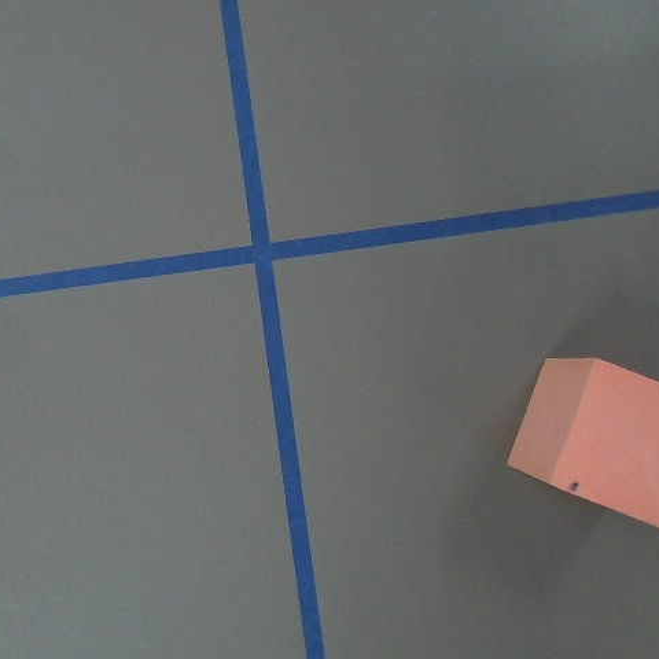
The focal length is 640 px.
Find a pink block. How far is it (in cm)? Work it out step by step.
Pixel: (608, 433)
Opposite edges: (589, 500), (637, 373)
Apparent size = sqrt((637 - 589)^2 + (500 - 373)^2) = 136 px
Real size ≈ 6.2 cm
Distance = focal length * real size / apparent size = 640 * 6.2 / 136 = 29.2 cm
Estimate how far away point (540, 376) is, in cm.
34.6
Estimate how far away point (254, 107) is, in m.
0.360
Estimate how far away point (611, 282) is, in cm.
35.0
